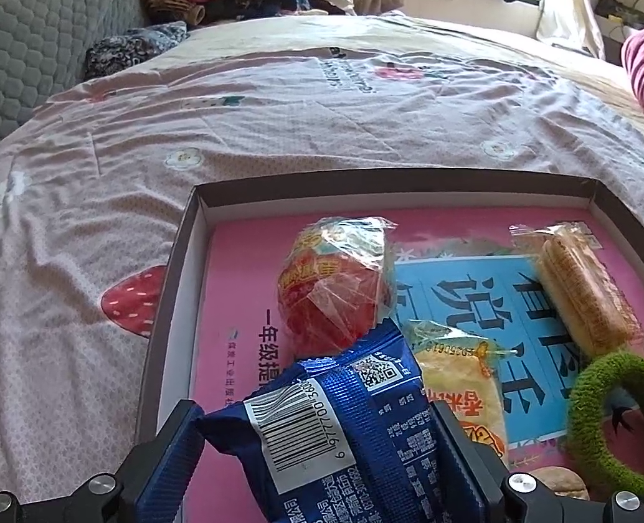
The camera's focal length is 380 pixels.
Is the surface at [133, 505] or the yellow snack packet at [459, 390] the nearer one? Tell me briefly. The surface at [133, 505] is closest.
Hey, which is nearer the camera, the shallow box tray at [192, 228] or the red wrapped egg candy at [335, 284]? Tell me briefly. That would be the red wrapped egg candy.
What's the depth of the blue snack packet at [354, 471] in this frame in centimetres? Tell me briefly. Its depth is about 8.9 centimeters.
